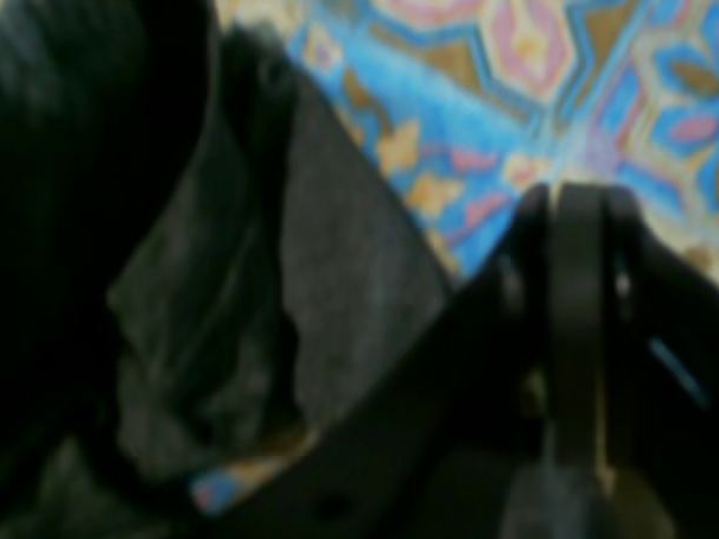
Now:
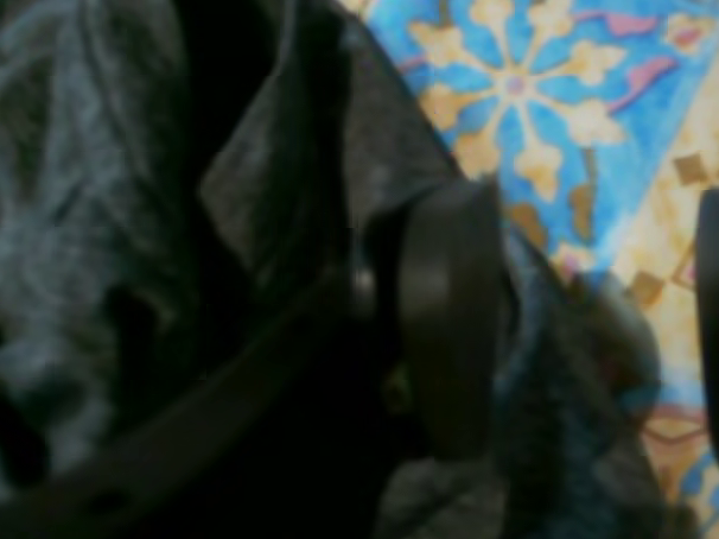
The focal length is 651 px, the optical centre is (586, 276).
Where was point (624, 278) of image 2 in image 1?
hidden
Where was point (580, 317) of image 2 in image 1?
hidden
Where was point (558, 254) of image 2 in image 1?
hidden
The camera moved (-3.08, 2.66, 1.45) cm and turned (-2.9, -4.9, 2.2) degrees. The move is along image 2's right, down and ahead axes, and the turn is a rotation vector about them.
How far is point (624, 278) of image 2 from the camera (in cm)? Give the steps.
Match in image 1: hidden, so can't triangulate
Estimated depth ~ 16.5 cm
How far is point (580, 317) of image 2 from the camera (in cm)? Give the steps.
Match in image 1: hidden, so can't triangulate
Estimated depth ~ 16.2 cm
